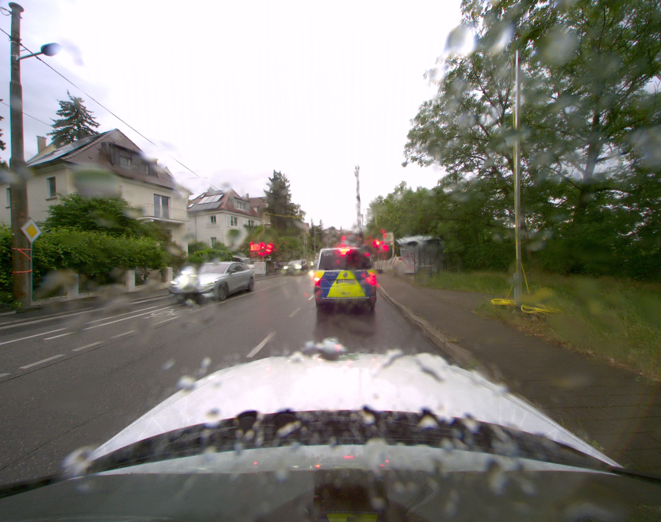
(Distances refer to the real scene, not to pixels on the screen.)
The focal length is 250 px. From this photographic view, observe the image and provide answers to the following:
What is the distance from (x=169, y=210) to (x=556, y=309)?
2617 cm

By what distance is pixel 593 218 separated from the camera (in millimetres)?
10462

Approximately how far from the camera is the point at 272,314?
706cm

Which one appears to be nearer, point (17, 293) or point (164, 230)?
point (17, 293)

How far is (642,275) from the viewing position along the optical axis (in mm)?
11639

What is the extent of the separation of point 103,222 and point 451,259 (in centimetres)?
2510

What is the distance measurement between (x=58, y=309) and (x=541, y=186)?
17.6m

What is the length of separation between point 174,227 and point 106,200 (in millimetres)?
9443

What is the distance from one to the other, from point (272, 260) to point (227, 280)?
84.3 feet

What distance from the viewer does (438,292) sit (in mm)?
10127

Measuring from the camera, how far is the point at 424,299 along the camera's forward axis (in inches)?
342

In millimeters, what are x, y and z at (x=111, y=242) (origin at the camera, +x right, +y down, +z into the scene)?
(-9893, -735, 10943)

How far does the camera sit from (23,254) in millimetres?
7756

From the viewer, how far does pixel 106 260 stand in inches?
412

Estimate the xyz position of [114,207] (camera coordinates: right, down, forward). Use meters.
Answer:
(-12.86, -2.99, 14.43)

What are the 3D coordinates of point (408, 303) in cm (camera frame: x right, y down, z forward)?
(233, 139, 785)

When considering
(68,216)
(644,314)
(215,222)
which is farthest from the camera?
(215,222)

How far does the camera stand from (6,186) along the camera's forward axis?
62.5 ft

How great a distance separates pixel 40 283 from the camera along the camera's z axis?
347 inches

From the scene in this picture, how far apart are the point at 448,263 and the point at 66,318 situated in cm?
2339

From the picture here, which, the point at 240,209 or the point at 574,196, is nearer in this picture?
the point at 574,196

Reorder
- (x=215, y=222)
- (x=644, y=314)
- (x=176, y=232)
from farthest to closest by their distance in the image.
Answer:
(x=215, y=222) > (x=176, y=232) > (x=644, y=314)

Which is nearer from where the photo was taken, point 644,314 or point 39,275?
point 644,314
